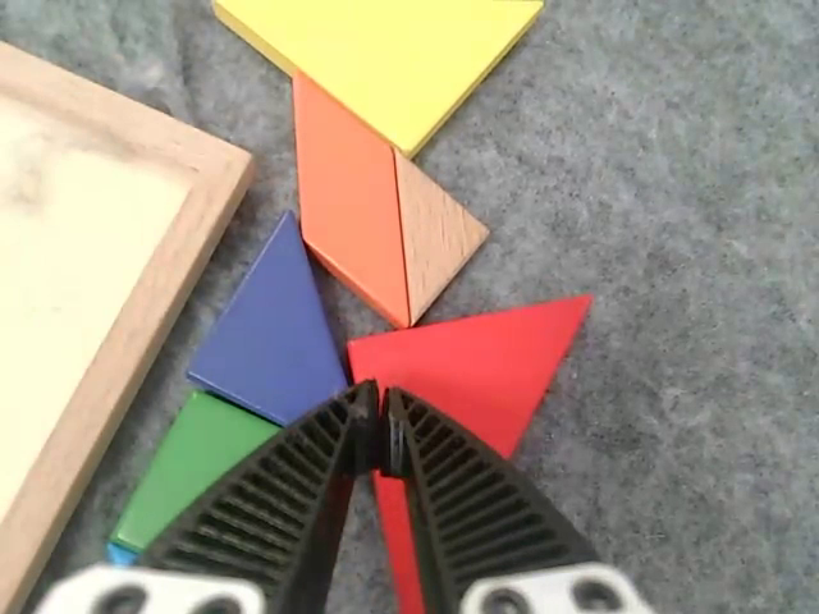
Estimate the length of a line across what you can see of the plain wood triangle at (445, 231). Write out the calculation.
True size ≈ 2.3 cm
Endpoints: (403, 236), (486, 227)
Apparent size = sqrt((486 - 403)^2 + (236 - 227)^2) = 83 px
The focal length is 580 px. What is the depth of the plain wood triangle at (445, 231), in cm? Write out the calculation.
Depth = focal length * true size / apparent size = 580 * 2.3 / 83 = 16.1 cm
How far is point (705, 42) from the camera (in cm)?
19.5
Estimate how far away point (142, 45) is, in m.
0.159
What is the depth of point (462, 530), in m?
0.089
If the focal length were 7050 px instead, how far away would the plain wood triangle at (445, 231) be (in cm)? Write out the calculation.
Depth = focal length * true size / apparent size = 7050 * 2.3 / 83 = 195.4 cm
